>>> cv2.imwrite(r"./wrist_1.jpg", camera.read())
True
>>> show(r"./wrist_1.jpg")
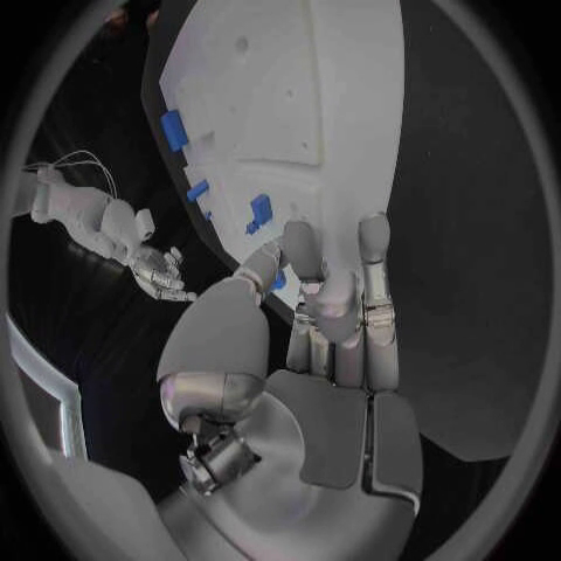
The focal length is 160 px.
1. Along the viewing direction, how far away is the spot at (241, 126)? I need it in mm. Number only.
127
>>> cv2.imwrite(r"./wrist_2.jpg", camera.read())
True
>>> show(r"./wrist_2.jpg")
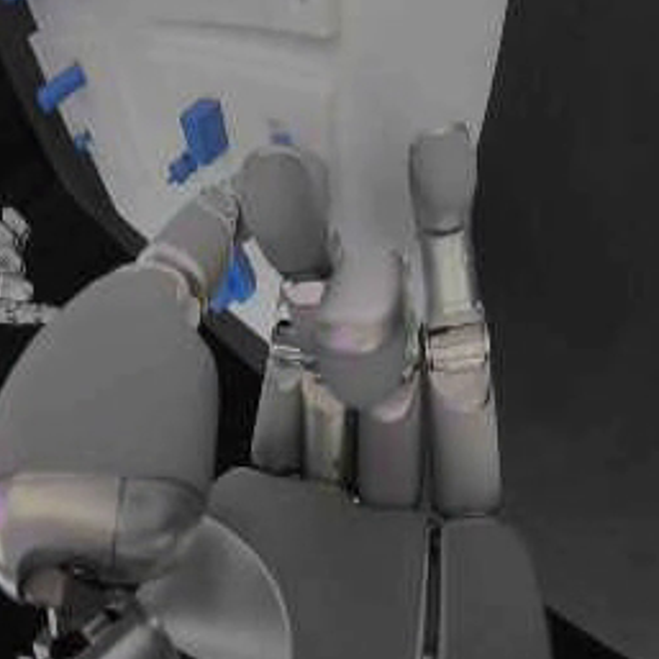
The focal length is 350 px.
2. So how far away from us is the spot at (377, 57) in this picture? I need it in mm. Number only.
105
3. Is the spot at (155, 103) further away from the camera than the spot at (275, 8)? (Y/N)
Y.
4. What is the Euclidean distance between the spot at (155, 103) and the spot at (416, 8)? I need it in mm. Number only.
180
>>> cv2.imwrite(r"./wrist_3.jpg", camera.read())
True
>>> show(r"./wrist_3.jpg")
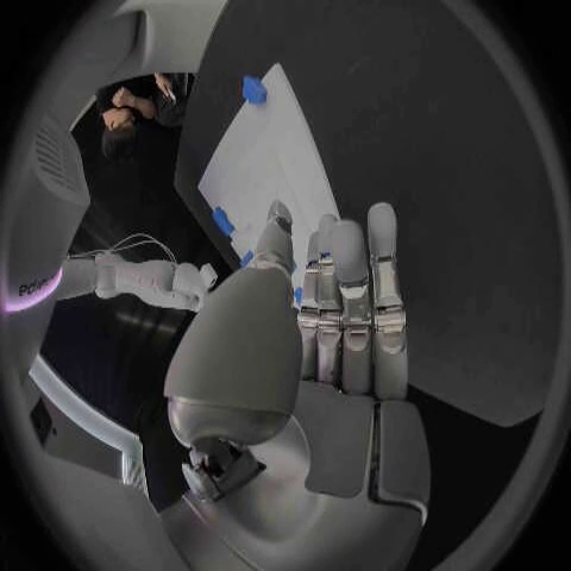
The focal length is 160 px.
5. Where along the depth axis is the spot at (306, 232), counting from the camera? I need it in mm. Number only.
229
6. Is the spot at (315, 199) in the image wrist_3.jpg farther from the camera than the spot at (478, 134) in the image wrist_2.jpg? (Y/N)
Y.
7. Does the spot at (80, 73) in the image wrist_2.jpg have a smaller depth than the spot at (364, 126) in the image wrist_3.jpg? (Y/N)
N.
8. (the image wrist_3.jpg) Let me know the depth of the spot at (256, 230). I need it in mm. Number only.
319
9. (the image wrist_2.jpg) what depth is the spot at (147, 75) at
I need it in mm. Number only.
173
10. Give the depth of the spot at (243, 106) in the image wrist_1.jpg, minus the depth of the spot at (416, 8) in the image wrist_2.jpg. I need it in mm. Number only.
21
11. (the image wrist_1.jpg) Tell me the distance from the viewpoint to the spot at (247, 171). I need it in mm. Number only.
173
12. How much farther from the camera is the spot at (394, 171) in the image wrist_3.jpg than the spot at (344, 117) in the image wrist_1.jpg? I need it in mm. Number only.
27
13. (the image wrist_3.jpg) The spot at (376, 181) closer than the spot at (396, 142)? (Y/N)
N.
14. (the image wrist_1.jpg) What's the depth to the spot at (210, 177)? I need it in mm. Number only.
247
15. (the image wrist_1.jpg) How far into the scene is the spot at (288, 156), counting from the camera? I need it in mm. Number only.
115
